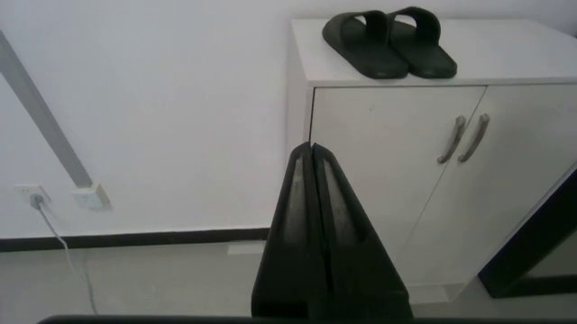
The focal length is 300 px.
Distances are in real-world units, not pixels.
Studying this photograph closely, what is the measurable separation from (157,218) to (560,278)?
1373 mm

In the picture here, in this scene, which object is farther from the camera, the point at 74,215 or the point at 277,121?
the point at 74,215

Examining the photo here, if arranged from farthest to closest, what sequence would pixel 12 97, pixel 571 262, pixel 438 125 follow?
pixel 571 262, pixel 12 97, pixel 438 125

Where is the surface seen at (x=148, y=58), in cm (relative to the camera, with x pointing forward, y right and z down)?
(66.7, -31.9, -24.5)

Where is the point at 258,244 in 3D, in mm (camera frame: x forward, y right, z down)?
(1107, -110, 300)

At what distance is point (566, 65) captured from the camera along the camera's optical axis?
0.49 metres

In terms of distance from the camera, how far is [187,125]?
0.79 metres

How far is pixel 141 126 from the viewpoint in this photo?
2.543ft

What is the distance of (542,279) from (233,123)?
110.4 centimetres

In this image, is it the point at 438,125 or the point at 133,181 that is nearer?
the point at 438,125

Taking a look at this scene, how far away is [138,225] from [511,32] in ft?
3.90

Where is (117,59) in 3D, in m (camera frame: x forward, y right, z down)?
(0.661, -0.386, -0.241)

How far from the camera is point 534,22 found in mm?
682

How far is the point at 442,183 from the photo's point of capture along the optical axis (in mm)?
583

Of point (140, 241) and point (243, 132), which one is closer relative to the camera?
point (243, 132)

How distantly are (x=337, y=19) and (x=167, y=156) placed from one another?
1.945 feet

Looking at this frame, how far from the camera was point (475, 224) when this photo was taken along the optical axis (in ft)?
2.30

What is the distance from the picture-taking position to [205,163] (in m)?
0.88

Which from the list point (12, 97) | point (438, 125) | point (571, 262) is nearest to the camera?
point (438, 125)

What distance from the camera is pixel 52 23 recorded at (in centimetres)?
60.4

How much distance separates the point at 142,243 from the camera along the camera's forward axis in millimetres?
1081

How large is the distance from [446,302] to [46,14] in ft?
4.61

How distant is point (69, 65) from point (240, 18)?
1.324ft
